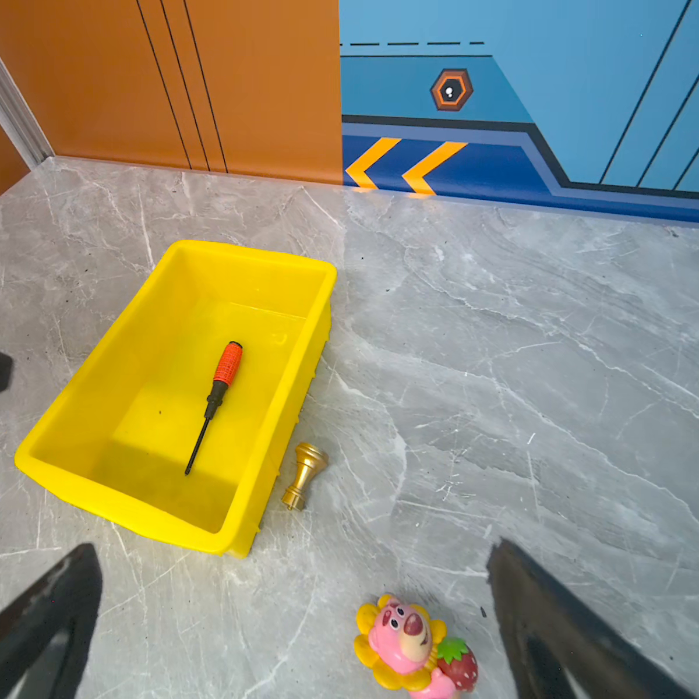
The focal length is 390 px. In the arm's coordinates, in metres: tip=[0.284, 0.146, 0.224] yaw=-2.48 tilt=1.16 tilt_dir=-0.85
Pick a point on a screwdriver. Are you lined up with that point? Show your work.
Screwdriver: at (232, 355)
Where the gripper would land if it went straight down: (334, 637)
Offset right in the image ≈ -0.084 m
Offset up in the image ≈ 0.211 m
Image right, in the arm's axes = (cos(yaw), sin(yaw)) = (cos(-2.48), sin(-2.48)) = (-0.789, -0.614)
Image up, in the arm's axes = (-sin(yaw), cos(yaw)) = (0.614, -0.789)
Move = offset right × image right + offset up × image up = -0.084 × (-0.789, -0.614) + 0.211 × (0.614, -0.789) = (0.196, -0.115) m
Goal = tip + move = (0.284, 0.146) + (0.196, -0.115) = (0.480, 0.031) m
Distance to move = √(0.196² + (-0.115)²) = 0.227 m
Lined up (within 0.02 m)? 0.227 ≥ 0.02, so no
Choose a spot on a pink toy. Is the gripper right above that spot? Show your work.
Pink toy: at (418, 661)
Where the gripper would land if it went straight down: (334, 637)
Offset right in the image ≈ 0.048 m
Offset up in the image ≈ -0.013 m
Image right, in the arm's axes = (cos(yaw), sin(yaw)) = (cos(-2.48), sin(-2.48)) = (-0.789, -0.614)
Image up, in the arm's axes = (-sin(yaw), cos(yaw)) = (0.614, -0.789)
Move = offset right × image right + offset up × image up = 0.048 × (-0.789, -0.614) + (-0.013) × (0.614, -0.789) = (-0.046, -0.019) m
Goal = tip + move = (0.284, 0.146) + (-0.046, -0.019) = (0.238, 0.127) m
Distance to move = √((-0.046)² + (-0.019)²) = 0.050 m
Lined up (within 0.02 m)? 0.050 ≥ 0.02, so no
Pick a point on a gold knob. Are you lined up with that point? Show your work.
Gold knob: at (309, 457)
Where the gripper would land if it went straight down: (334, 637)
Offset right in the image ≈ -0.011 m
Offset up in the image ≈ 0.106 m
Image right, in the arm's axes = (cos(yaw), sin(yaw)) = (cos(-2.48), sin(-2.48)) = (-0.789, -0.614)
Image up, in the arm's axes = (-sin(yaw), cos(yaw)) = (0.614, -0.789)
Move = offset right × image right + offset up × image up = -0.011 × (-0.789, -0.614) + 0.106 × (0.614, -0.789) = (0.074, -0.077) m
Goal = tip + move = (0.284, 0.146) + (0.074, -0.077) = (0.358, 0.069) m
Distance to move = √(0.074² + (-0.077)²) = 0.107 m
Lined up (within 0.02 m)? 0.107 ≥ 0.02, so no
